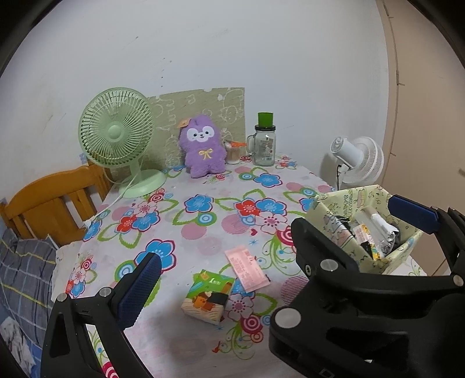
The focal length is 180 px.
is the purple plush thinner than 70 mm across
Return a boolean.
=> false
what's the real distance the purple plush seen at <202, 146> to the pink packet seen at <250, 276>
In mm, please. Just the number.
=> 421
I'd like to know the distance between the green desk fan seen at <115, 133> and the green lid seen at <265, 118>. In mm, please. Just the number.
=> 446
